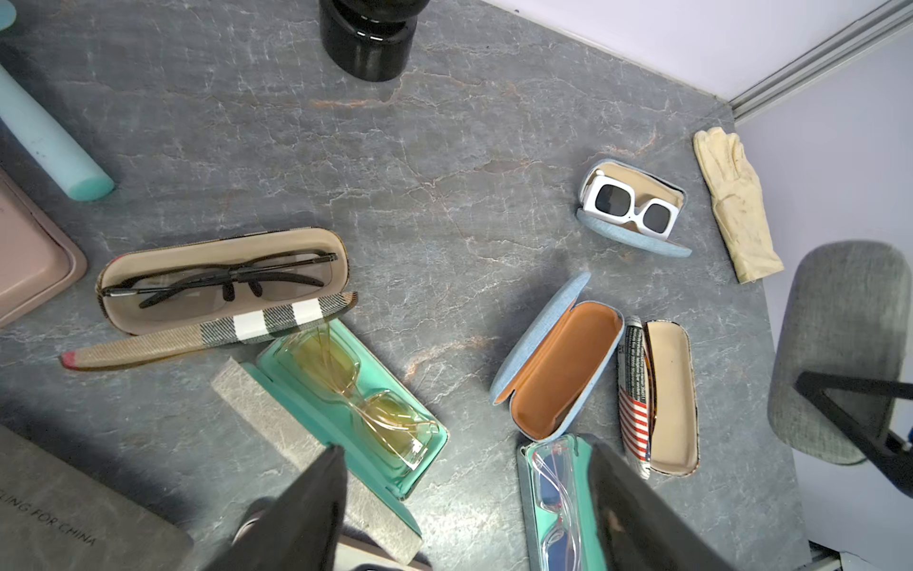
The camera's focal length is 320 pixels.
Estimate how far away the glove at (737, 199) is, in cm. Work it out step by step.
Real size: about 24.2 cm
Edges: (715, 127), (761, 278)
Apparent size = sqrt((761 - 715)^2 + (278 - 127)^2) = 158 px
Distance from the camera = focal length * real size / apparent size = 320 * 24.2 / 158 = 49.0 cm
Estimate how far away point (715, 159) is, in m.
0.526
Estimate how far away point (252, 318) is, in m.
0.196
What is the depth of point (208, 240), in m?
0.262
